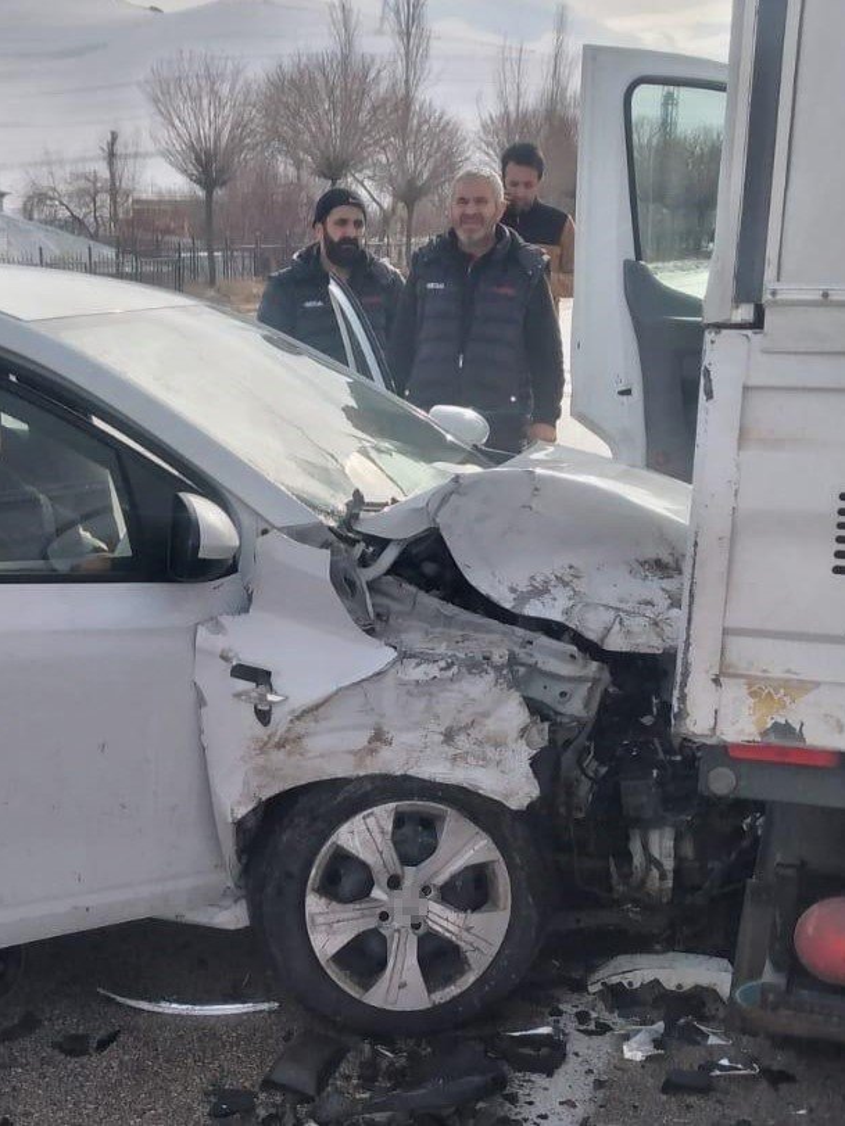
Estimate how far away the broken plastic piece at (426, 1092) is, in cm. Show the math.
Edges: (361, 1114), (505, 1072)
True size ~ 31.2 cm
Size in the image = sqrt((505 - 361)**2 + (1114 - 1072)**2) = 150 px
Focal length ~ 1280 px
Depth = focal length * true size / size in the image = 1280 * 31.2 / 150 = 266.2 cm
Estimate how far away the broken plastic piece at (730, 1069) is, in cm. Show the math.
Edges: (707, 1067), (759, 1067)
True size ~ 11.3 cm
Size in the image = 759 - 707 = 52 px
Depth = focal length * true size / size in the image = 1280 * 11.3 / 52 = 278.2 cm
